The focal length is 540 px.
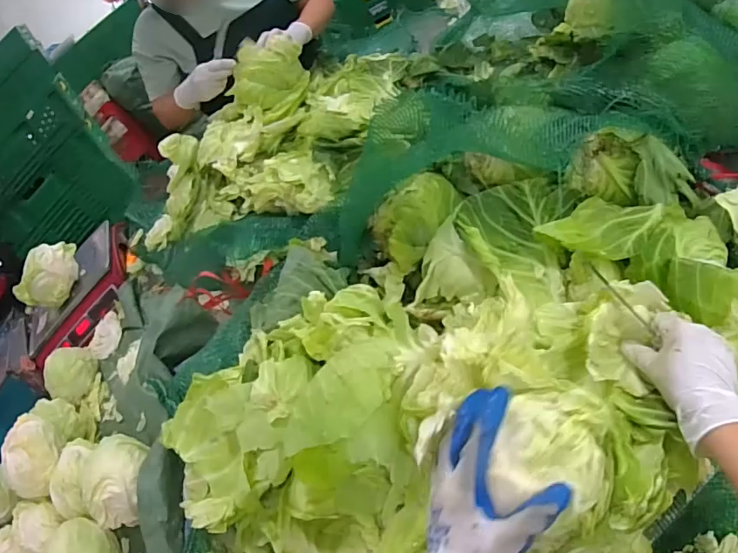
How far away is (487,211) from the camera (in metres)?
0.613

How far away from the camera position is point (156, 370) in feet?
2.436

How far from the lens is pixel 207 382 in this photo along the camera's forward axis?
0.597 meters

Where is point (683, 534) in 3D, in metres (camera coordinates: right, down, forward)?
(0.372, 0.310, 0.510)

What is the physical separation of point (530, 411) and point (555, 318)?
0.385 feet

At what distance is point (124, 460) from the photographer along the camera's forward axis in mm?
657

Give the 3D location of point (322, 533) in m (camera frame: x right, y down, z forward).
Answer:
(-0.061, 0.262, 0.518)

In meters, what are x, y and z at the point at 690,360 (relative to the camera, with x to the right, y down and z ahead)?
(0.258, 0.063, 0.374)

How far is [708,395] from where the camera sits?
35.5 cm

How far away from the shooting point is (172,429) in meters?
0.594

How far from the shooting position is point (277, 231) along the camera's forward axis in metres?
0.841

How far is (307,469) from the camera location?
1.635ft

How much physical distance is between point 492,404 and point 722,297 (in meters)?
0.249

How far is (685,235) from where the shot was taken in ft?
1.656
